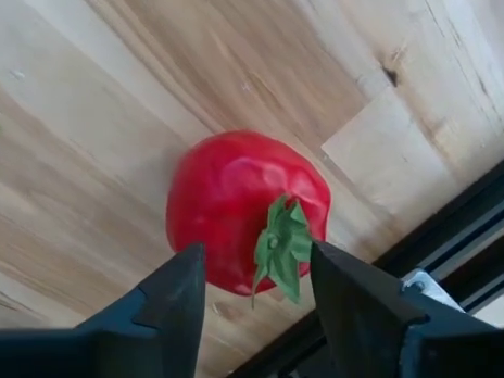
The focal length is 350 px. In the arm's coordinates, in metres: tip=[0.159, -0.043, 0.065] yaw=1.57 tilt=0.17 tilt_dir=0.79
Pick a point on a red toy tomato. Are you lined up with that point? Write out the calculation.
Red toy tomato: pixel (250, 194)
Going straight down, the gripper lands at: (253, 223)
Offset right in the image ≈ -0.001 m
Offset up in the image ≈ 0.009 m
Image right, in the arm's axes = (cos(yaw), sin(yaw)) = (cos(1.57), sin(1.57)) = (0.001, 1.000)
Image up, in the arm's axes = (-sin(yaw), cos(yaw)) = (-1.000, 0.001)
Move = offset right × image right + offset up × image up = -0.001 × (0.001, 1.000) + 0.009 × (-1.000, 0.001) = (-0.009, -0.001) m
Target = tip + move = (0.159, -0.043) + (-0.009, -0.001) = (0.150, -0.044) m
Length of the move = √((-0.009)² + (-0.001)²) = 0.009 m
Lined up (within 0.02 m)? 0.009 < 0.02, so yes
